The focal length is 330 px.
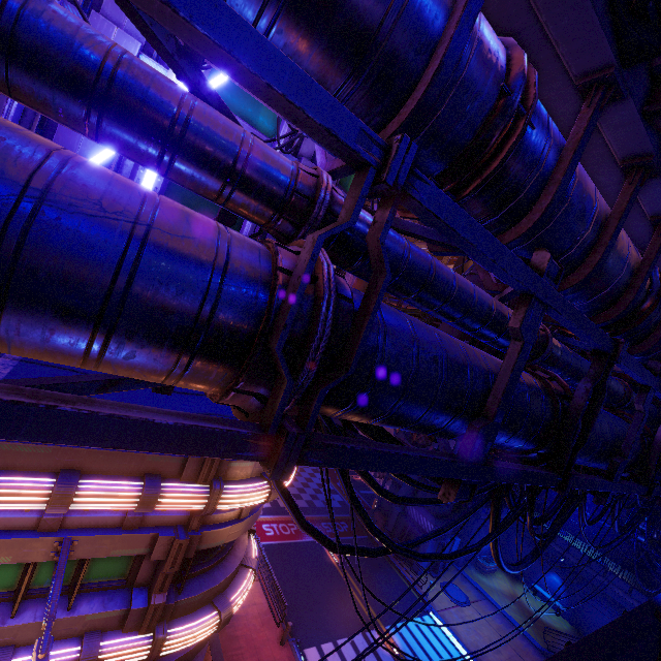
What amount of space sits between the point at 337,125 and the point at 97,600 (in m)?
13.3

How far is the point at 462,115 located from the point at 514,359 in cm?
250

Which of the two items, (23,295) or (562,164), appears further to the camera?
(562,164)

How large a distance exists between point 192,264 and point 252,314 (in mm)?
498

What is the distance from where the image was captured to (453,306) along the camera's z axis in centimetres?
453

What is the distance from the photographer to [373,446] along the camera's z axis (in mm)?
2908

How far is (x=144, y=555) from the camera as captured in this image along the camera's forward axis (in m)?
9.96

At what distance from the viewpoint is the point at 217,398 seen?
8.71 feet

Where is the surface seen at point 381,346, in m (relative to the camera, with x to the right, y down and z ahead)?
(0.47, 0.15, 3.04)

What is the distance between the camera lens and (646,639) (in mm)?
2760

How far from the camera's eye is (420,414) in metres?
3.57

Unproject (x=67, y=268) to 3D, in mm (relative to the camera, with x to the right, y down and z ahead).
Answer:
(-1396, -332, 1755)

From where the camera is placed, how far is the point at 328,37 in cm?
235

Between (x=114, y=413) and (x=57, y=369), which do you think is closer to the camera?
(x=114, y=413)

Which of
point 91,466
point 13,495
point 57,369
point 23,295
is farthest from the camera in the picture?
point 91,466

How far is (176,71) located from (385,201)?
1.89 m

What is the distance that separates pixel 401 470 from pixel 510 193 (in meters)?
3.10

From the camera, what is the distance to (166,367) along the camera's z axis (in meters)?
2.22

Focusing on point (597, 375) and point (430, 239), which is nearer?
point (430, 239)

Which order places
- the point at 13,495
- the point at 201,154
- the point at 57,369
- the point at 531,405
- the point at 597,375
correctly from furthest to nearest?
1. the point at 13,495
2. the point at 57,369
3. the point at 597,375
4. the point at 531,405
5. the point at 201,154

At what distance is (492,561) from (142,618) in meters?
29.7

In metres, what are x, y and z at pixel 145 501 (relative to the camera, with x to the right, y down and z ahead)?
(-4.76, 4.39, 8.48)

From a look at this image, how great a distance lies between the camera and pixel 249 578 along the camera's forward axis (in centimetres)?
1291
